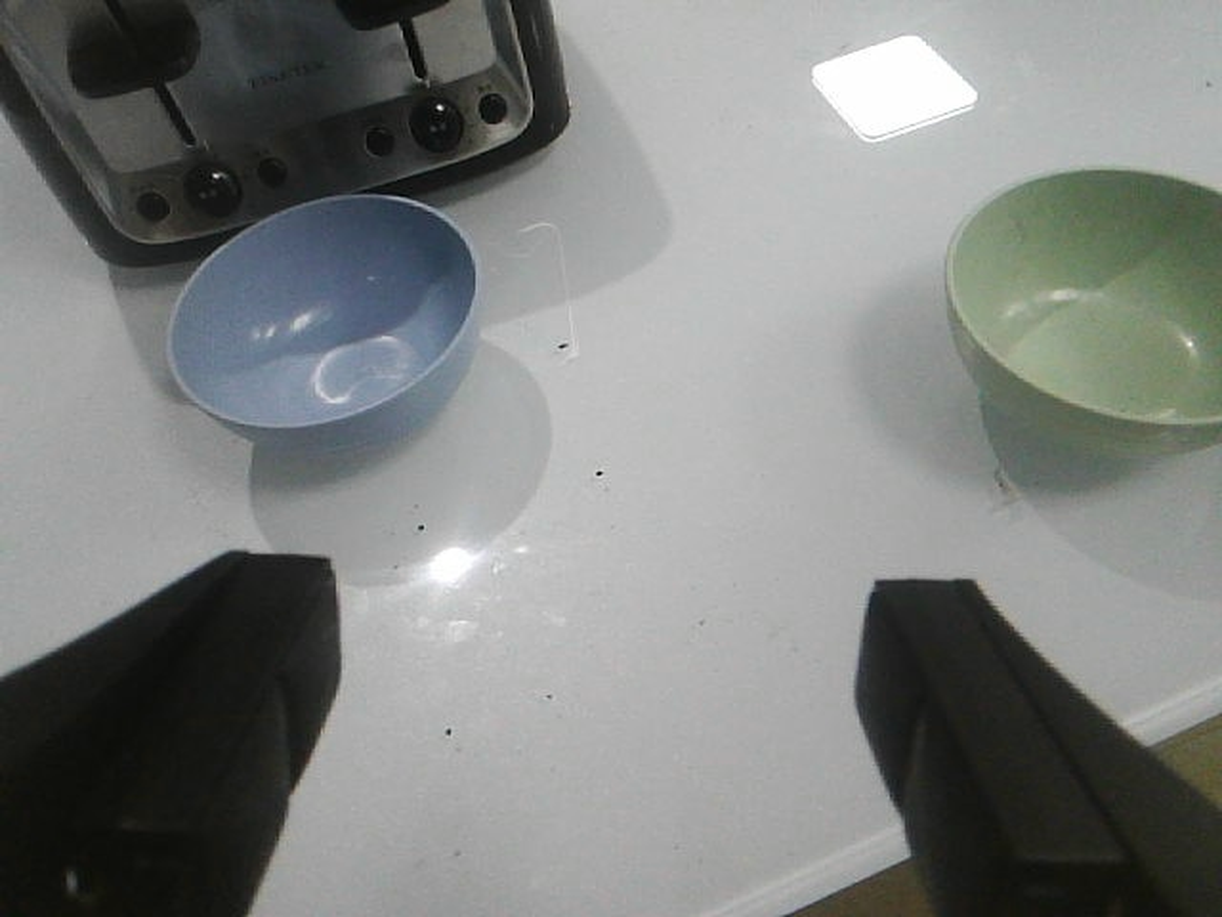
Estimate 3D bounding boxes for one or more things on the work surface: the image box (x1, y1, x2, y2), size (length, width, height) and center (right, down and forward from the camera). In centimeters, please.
blue bowl: [168, 195, 479, 449]; [13.4, 13.1, 5.9]; [-11.8, -5.2, 42.3] cm

